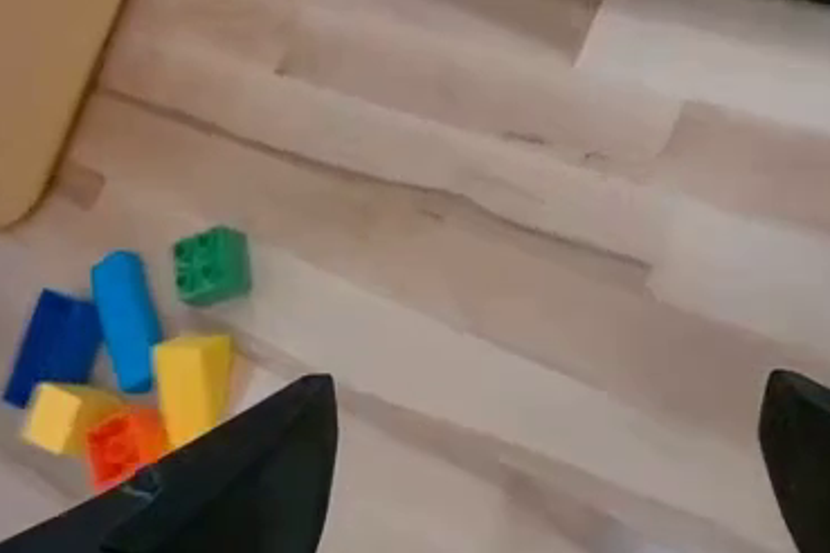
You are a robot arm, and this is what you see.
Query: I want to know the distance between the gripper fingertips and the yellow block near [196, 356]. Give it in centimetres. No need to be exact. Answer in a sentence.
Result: The distance separating the yellow block near [196, 356] from the fingertips is 29 cm.
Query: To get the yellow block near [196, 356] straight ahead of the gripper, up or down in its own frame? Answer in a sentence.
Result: For pointing at the yellow block near [196, 356], the required vertical shift in the end effector's frame is down.
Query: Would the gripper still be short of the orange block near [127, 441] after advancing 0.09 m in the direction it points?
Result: yep
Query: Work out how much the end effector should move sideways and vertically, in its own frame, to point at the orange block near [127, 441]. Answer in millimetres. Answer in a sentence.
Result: The in-plane displacement from the gripper axis to the orange block near [127, 441] amounts to 193 mm to the left and 141 mm down.
